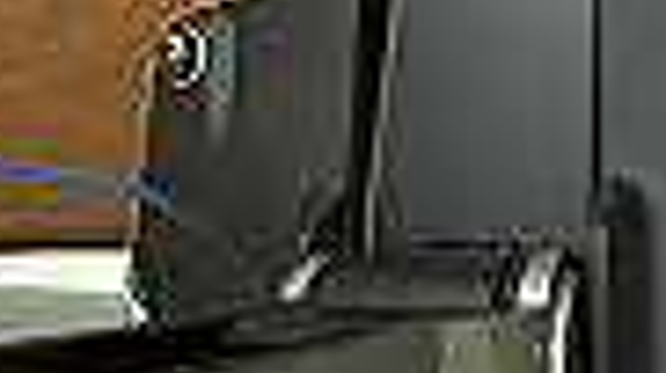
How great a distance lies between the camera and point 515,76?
0.478 metres

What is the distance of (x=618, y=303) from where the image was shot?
1.220 ft

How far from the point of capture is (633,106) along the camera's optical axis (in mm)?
393

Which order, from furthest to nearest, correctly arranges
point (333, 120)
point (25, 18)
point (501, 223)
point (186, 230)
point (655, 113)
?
point (25, 18), point (186, 230), point (333, 120), point (501, 223), point (655, 113)

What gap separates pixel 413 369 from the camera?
252 mm

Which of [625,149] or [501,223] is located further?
[501,223]

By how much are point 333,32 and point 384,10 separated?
48 millimetres

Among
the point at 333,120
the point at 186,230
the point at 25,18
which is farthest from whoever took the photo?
the point at 25,18

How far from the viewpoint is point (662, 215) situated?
0.371 meters

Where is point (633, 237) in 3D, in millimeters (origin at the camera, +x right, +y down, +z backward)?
(180, 31, -376)

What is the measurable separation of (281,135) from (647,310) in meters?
0.311

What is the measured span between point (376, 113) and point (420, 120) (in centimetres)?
3.7

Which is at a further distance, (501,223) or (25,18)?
(25,18)

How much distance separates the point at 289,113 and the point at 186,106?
113 millimetres

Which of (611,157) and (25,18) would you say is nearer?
(611,157)

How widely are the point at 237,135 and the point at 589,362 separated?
347 mm

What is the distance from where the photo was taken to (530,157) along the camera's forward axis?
0.451 metres

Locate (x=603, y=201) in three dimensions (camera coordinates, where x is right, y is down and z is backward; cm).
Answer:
(16.7, 0.9, -38.9)

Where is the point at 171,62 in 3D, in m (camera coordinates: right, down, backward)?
(-0.136, -0.107, -0.609)

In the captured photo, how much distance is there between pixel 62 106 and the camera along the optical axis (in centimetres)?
109.9

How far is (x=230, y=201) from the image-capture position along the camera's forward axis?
0.566 m

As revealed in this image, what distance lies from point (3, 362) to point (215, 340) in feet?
0.272

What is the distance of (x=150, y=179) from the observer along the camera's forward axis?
626 mm
